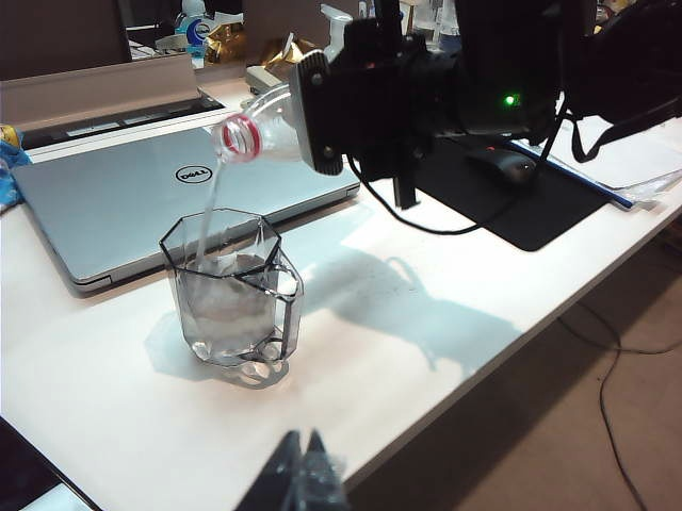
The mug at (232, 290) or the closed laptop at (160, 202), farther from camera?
The closed laptop.
